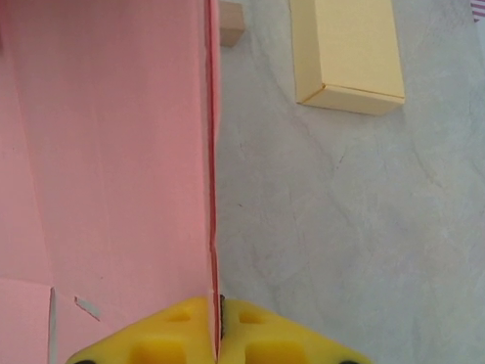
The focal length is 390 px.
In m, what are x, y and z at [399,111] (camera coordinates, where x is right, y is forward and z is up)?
(0.184, 0.467, 0.084)

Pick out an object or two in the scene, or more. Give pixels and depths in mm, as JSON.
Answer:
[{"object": "small brown block", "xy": [231, 22], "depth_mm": 361}]

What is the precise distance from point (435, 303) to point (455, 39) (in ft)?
1.154

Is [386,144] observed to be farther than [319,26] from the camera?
Yes

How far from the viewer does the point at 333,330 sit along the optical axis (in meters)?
0.369

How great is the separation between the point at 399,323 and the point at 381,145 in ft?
0.619

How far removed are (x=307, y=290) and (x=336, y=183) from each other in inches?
4.45

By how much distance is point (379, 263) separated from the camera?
40.7cm

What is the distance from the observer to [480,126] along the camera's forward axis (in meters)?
0.518

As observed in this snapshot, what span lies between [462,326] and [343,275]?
157 millimetres

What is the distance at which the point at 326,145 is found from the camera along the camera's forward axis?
0.413m

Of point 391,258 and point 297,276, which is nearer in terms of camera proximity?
point 297,276

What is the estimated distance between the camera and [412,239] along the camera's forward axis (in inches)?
17.00

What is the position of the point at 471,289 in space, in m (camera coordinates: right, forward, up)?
(0.255, 0.449, -0.120)

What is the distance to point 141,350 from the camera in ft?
0.226

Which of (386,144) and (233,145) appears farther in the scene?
(386,144)

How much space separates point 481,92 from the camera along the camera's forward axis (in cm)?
53.5

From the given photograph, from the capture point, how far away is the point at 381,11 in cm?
42.8
